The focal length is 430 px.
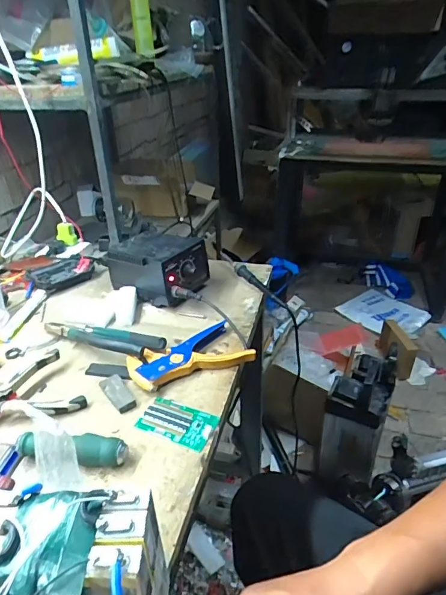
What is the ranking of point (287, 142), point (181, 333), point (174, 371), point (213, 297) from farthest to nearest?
1. point (287, 142)
2. point (213, 297)
3. point (181, 333)
4. point (174, 371)

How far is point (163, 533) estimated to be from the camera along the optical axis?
0.395m

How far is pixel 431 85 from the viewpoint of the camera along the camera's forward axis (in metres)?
1.616

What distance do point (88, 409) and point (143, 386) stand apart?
0.072 meters

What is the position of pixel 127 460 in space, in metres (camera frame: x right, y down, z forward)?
(-0.103, 0.176, 0.465)

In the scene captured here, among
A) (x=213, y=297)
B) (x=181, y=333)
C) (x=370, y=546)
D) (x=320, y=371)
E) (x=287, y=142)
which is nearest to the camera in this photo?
(x=370, y=546)

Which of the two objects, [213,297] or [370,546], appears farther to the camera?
[213,297]

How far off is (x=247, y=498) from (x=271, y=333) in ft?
3.942

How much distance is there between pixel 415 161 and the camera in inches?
60.48

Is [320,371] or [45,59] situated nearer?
[45,59]

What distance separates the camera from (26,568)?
25.2cm

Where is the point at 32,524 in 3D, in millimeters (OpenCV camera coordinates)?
(-121, 144, 272)

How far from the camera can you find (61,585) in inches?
9.70

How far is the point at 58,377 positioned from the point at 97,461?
6.93 inches

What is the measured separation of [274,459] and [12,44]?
4.186 ft

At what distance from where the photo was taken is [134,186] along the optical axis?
140.9cm

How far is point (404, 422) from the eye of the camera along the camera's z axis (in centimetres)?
142.0

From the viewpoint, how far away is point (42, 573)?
251mm

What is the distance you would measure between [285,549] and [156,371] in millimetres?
287

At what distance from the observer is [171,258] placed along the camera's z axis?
67.9 centimetres

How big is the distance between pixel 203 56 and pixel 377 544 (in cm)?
148.7

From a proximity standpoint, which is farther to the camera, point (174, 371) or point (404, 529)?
point (174, 371)

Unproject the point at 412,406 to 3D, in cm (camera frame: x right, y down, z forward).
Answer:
(64.9, 37.3, 146.6)
